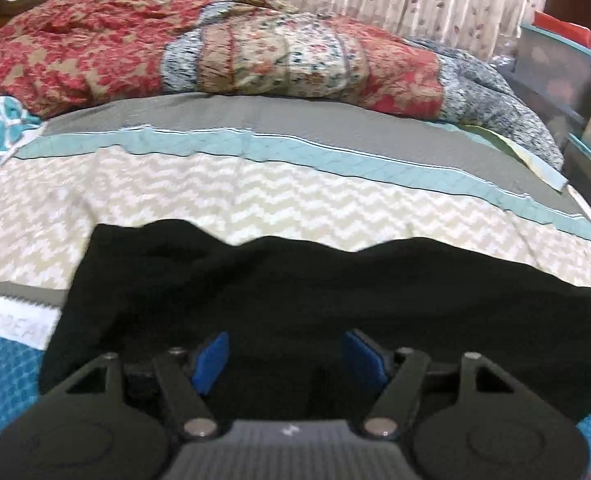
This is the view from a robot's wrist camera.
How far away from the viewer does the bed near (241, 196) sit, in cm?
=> 33.9 cm
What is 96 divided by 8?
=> 12
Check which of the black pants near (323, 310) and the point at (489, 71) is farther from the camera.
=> the point at (489, 71)
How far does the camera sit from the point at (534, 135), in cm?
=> 64.8 cm
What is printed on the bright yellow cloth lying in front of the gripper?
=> That cloth is plain black, not yellow.
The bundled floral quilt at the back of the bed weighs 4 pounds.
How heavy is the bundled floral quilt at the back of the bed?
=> 4 pounds
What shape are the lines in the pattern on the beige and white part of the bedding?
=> Zigzag
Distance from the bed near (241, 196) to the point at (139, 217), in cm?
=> 11.6 cm
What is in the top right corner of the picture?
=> Plastic storage bins are stacked there.
